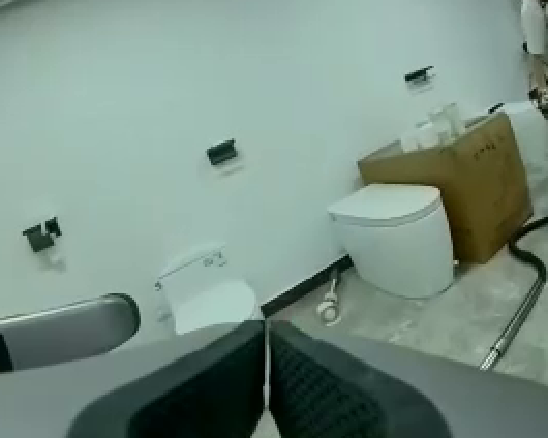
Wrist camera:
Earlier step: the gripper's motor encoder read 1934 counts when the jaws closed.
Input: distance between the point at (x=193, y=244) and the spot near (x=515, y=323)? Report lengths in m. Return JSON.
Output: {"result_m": 1.60}
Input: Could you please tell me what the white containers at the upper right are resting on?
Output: The brown cardboard box
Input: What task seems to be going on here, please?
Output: The gripper seems to be working in a bathroom or toilet display area, perhaps to clean or tend to the fixtures, though the exact task isn't clear.
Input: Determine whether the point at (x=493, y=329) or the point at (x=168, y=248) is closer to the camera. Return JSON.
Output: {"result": "point at (x=493, y=329)"}
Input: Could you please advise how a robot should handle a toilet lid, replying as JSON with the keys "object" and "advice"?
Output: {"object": "toilet lid", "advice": "Lift it gently by the front edge and lower it slowly so it does not slam."}
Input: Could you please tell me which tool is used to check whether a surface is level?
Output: A spirit level
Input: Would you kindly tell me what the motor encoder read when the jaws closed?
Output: The motor encoder read 1934 counts when the jaws closed.
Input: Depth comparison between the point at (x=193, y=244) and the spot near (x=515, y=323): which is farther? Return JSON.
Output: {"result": "point at (x=193, y=244)"}
